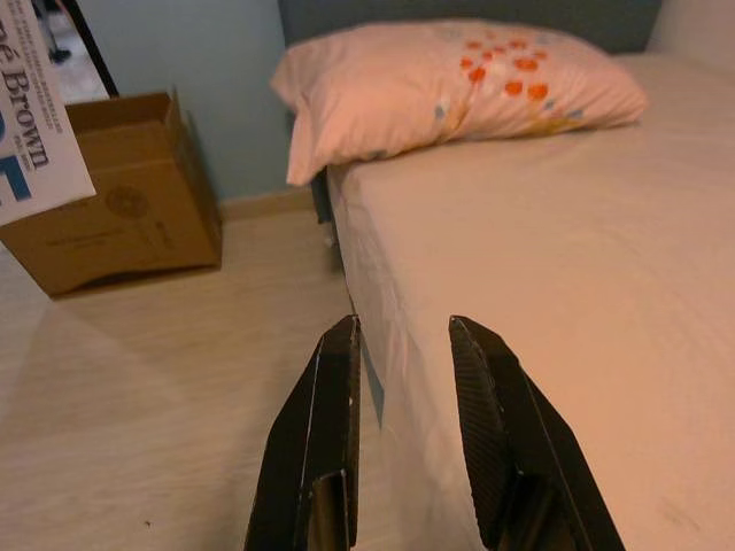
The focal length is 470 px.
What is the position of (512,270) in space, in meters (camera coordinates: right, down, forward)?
(0.167, -0.004, 0.539)

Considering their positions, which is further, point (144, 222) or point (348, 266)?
point (144, 222)

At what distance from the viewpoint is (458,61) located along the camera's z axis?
2.451 feet

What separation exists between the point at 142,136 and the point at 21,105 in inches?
28.23

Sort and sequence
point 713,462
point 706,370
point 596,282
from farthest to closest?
1. point 596,282
2. point 706,370
3. point 713,462

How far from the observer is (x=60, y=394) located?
96.3 centimetres

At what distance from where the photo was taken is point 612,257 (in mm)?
541

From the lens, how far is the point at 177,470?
0.840 meters

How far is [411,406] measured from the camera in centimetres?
45.4

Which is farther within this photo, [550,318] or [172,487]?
[172,487]

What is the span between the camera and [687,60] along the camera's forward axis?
1017 mm

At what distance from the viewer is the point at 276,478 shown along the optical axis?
68 millimetres

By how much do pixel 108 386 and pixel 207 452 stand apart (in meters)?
0.283

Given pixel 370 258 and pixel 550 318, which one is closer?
pixel 550 318

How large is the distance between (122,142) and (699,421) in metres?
0.979

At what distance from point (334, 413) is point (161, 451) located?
3.022 feet

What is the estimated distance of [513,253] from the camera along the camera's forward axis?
0.562 m

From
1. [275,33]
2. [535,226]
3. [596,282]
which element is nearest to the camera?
[596,282]

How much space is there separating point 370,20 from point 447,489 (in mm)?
872

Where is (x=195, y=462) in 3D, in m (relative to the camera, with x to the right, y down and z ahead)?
(-0.306, 0.336, 0.846)

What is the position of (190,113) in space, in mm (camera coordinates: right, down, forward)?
(-412, -376, 1097)

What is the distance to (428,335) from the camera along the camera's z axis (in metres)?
0.478

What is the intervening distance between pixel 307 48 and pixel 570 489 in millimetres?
970
